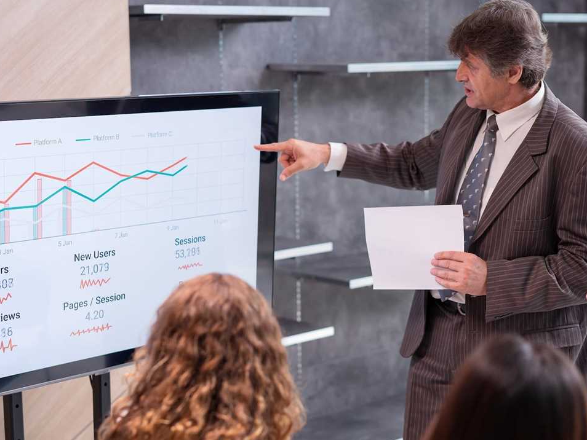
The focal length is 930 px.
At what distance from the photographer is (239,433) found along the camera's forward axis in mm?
1204

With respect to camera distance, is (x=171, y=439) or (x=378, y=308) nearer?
(x=171, y=439)

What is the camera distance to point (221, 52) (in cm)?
325

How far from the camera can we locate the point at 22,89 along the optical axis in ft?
7.48

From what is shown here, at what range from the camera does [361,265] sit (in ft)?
11.4

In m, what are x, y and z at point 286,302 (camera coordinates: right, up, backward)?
(-0.03, -0.31, -3.54)

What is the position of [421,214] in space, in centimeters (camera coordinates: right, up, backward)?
(30, 1, -221)

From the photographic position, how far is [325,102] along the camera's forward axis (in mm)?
3553

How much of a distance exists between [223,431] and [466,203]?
4.19 feet

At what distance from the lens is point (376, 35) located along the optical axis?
3685 millimetres

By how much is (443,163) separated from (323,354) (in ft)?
4.82

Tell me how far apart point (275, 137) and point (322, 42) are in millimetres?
1266

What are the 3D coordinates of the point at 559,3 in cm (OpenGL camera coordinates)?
(124, 101, -433)

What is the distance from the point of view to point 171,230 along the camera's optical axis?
219 centimetres

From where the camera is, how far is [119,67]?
2.54 metres

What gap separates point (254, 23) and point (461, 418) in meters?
2.53

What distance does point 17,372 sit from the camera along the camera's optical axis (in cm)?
199

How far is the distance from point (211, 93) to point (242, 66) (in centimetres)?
112

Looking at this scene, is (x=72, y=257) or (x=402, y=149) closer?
(x=72, y=257)

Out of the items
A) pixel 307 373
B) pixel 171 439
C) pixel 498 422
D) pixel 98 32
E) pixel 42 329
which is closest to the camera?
pixel 498 422

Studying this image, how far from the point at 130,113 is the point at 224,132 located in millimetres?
252

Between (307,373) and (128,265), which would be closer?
(128,265)

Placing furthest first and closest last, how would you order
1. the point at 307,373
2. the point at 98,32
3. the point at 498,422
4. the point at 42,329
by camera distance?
the point at 307,373
the point at 98,32
the point at 42,329
the point at 498,422
